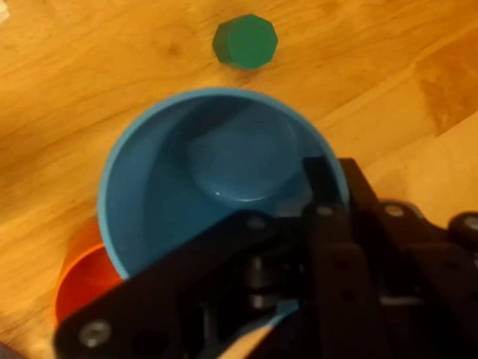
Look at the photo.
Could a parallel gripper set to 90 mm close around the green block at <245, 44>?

yes

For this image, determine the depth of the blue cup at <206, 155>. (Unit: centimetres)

23.2 cm

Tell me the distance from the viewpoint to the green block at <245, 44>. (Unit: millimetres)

345 mm

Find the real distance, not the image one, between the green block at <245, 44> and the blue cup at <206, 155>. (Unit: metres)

0.136 m

